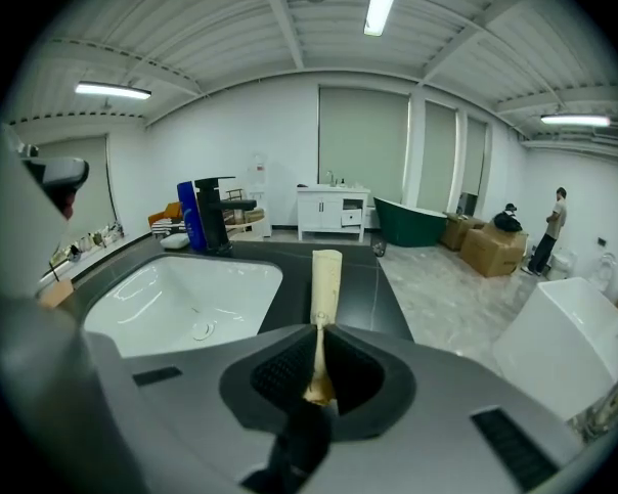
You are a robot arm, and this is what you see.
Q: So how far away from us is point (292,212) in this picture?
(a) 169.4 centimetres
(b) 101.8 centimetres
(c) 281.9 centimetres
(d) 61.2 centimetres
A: c
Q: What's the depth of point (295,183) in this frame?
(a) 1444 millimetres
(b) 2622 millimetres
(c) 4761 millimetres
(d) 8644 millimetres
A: b
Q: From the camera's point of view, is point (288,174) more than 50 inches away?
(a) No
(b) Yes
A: b
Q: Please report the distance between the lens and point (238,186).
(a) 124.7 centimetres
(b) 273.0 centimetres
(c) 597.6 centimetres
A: b
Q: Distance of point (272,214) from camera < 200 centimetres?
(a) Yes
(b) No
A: b
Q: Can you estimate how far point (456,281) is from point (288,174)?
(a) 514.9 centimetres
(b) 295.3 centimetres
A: b
